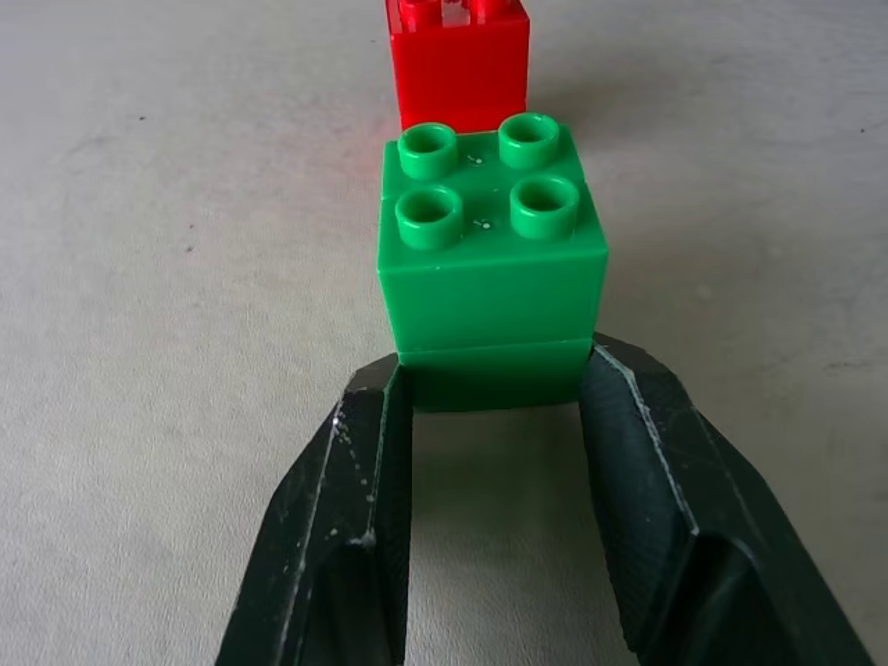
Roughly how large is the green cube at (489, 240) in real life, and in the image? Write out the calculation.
Actual size ≈ 4.8 cm
Edges: (479, 134), (507, 407)
Size in pixels = √((507 − 479)² + (407 − 134)²) = 274 px
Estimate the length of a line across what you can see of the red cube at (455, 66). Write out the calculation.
Actual size ≈ 3.0 cm
Edges: (394, 66), (526, 66)
Size in pixels = 526 − 394 = 132 px
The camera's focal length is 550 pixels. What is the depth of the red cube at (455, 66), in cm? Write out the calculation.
Depth = focal length × actual size ÷ size in pixels = 550 × 3.0 ÷ 132 = 12.5 cm
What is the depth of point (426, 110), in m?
0.130
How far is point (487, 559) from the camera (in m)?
0.085
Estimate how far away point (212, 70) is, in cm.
20.1
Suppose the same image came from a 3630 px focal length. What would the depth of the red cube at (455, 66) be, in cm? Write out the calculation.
Depth = focal length × actual size ÷ size in pixels = 3630 × 3.0 ÷ 132 = 82.5 cm
